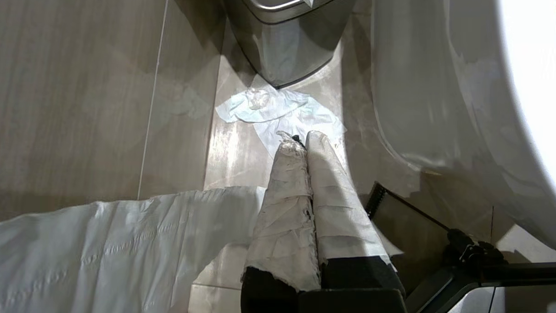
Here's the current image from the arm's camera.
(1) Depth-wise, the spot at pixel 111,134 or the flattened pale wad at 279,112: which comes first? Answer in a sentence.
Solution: The spot at pixel 111,134 is nearer.
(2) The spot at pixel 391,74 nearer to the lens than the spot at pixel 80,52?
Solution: No
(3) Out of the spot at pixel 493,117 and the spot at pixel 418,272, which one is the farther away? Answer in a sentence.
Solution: The spot at pixel 418,272 is further.
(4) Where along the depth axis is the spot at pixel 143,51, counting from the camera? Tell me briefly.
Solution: Depth: 329 mm.
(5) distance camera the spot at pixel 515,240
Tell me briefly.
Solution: 621 mm or so.
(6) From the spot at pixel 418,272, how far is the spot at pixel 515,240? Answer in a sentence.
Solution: That's roughly 217 mm.
